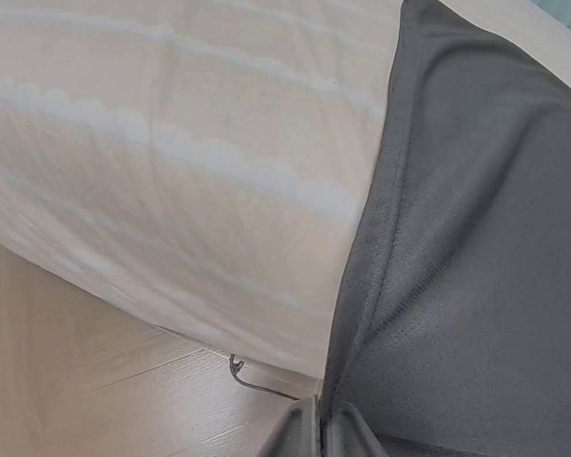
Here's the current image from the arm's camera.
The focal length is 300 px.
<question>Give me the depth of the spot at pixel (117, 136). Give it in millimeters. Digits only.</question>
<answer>148</answer>
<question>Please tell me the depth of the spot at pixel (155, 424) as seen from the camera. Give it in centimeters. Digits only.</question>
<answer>41.0</answer>
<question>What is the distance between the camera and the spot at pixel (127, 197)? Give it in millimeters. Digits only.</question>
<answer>162</answer>
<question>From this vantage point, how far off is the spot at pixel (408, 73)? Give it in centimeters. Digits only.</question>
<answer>19.2</answer>
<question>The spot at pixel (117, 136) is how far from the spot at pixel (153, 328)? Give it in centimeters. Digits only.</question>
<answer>41.8</answer>
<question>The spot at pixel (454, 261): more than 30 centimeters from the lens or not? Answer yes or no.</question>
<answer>no</answer>
